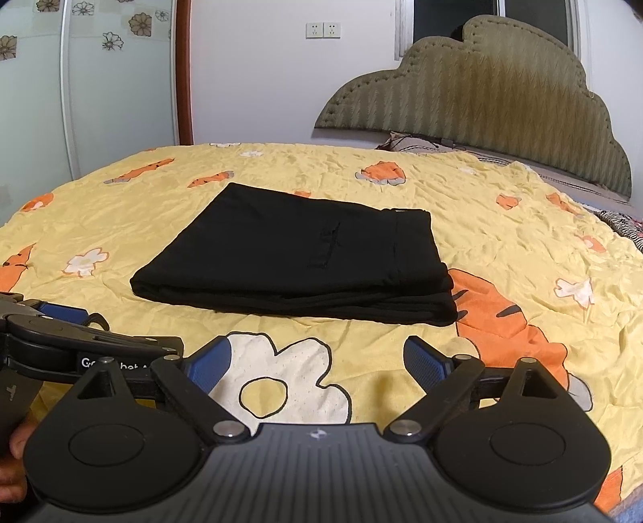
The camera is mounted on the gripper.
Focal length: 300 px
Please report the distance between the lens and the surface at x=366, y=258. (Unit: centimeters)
26.5 cm
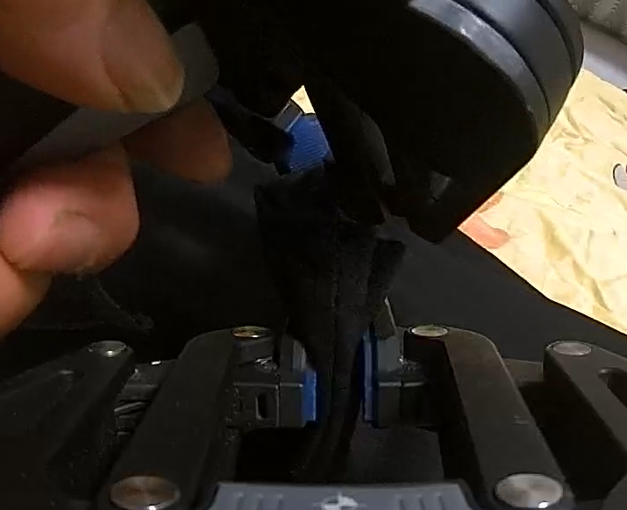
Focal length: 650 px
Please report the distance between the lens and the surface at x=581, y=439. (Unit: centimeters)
7.3 cm
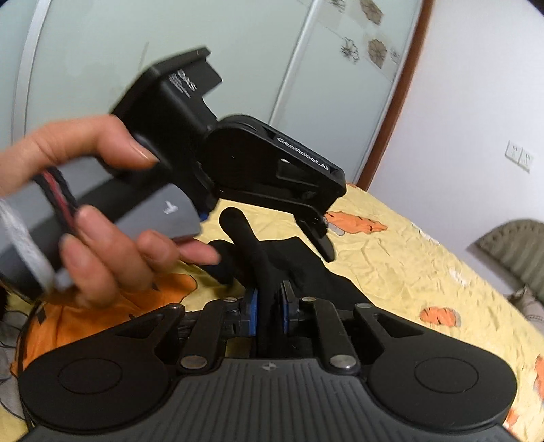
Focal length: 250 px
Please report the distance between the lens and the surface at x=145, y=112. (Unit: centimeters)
12.6 cm
